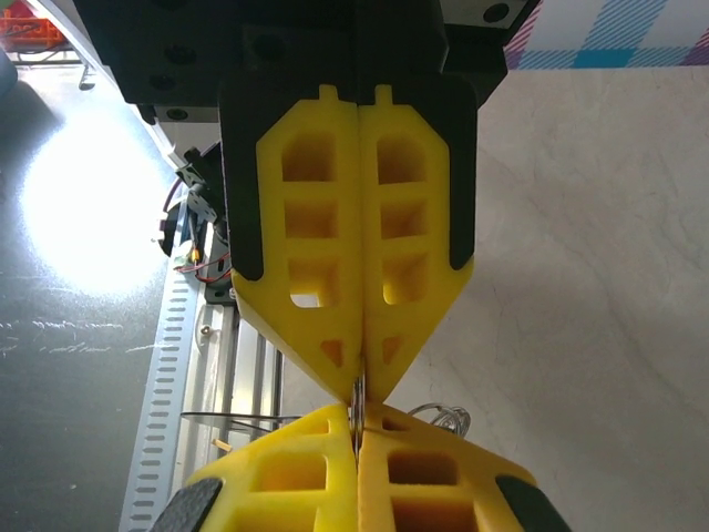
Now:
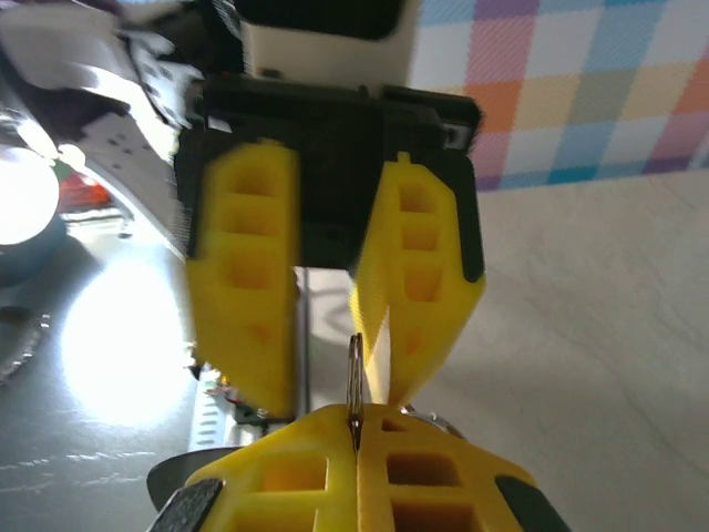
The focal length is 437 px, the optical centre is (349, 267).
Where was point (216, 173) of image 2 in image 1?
moved
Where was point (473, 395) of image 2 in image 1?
hidden
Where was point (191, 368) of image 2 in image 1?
[160, 242]
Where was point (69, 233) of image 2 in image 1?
[21, 78]
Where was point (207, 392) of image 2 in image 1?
[177, 269]
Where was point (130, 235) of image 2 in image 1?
[91, 86]
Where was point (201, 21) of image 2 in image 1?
moved
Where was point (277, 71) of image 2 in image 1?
out of view
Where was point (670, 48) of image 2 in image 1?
out of view
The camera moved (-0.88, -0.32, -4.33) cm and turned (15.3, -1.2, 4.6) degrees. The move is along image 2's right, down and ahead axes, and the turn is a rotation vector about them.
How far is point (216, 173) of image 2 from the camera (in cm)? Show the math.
Match in image 1: it moved, so can't triangulate
Depth ≈ 10.8 cm
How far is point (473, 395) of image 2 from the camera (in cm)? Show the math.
Match in image 1: hidden, so can't triangulate
Depth ≈ 49.4 cm
